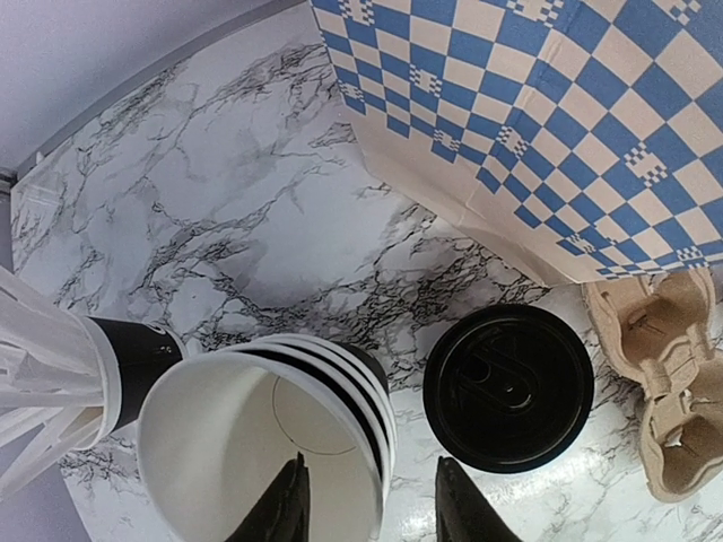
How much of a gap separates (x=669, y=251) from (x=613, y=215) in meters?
0.023

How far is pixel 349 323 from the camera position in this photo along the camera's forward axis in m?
0.268

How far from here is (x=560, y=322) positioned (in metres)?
0.177

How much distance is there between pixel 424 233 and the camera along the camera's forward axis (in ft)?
0.873

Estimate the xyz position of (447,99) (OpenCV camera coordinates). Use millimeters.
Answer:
(27, -61, 118)

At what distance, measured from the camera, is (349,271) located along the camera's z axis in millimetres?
271

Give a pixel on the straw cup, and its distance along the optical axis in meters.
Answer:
(141,356), 0.220 meters

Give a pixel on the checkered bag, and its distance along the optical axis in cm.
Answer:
(543,124), 10.1 cm

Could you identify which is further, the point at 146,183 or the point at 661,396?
the point at 146,183

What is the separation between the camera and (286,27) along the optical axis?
0.297 meters

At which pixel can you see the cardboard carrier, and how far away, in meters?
(665, 374), 0.195 meters

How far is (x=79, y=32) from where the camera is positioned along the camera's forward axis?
0.791ft

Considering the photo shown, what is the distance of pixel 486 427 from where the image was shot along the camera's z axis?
0.188 m

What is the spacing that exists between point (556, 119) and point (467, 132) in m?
0.042

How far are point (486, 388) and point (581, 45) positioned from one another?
6.85 inches

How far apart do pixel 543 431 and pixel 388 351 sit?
12.1 centimetres

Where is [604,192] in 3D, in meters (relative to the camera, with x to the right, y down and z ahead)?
(0.075, -0.027, 0.103)

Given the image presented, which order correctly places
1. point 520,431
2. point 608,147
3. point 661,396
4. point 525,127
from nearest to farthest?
point 608,147 → point 525,127 → point 520,431 → point 661,396

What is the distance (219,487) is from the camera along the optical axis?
0.137m

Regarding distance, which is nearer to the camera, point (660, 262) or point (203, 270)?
point (660, 262)
